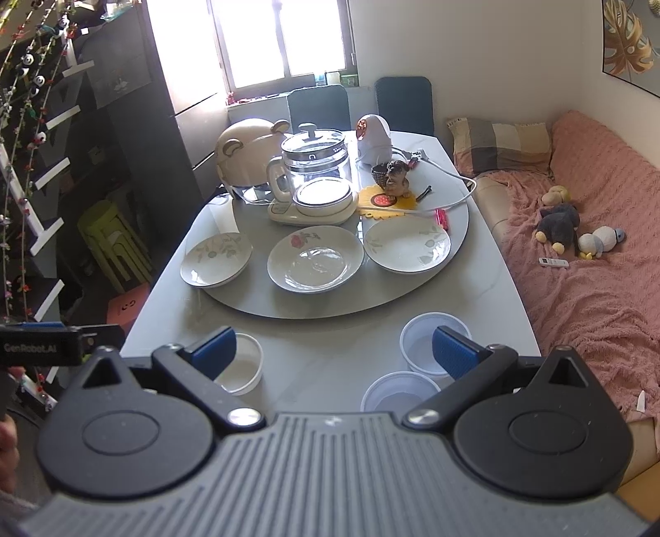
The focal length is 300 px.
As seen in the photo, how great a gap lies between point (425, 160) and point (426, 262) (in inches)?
21.49

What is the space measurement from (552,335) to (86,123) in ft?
9.845

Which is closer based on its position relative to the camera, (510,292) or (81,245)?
(510,292)

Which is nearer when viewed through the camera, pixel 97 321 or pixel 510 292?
pixel 510 292

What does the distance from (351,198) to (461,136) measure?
1336mm

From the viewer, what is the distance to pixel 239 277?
26.18 inches

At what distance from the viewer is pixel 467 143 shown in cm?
165.6

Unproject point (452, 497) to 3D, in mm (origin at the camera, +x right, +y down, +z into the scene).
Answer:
(18, 37, 34)

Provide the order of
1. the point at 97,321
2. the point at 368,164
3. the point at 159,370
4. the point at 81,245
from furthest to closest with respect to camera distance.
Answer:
the point at 81,245 → the point at 97,321 → the point at 368,164 → the point at 159,370

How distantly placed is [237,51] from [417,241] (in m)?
1.927

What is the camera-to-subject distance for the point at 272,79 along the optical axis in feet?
5.987

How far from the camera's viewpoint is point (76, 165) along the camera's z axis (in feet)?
5.308

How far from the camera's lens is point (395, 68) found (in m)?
1.621

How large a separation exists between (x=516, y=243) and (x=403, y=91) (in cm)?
113.6

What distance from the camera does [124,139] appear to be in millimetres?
1496

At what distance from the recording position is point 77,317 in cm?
154.2

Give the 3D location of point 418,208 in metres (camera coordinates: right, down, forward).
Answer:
(0.221, -0.121, 0.771)

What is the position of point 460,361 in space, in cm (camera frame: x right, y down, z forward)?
(4.7, 4.0, 10.3)

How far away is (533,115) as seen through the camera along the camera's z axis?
1.588 m

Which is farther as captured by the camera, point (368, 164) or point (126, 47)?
point (126, 47)

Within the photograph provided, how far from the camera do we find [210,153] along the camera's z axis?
1.731 metres

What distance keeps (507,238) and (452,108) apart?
100.0 cm

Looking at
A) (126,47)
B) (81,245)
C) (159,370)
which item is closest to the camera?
(159,370)
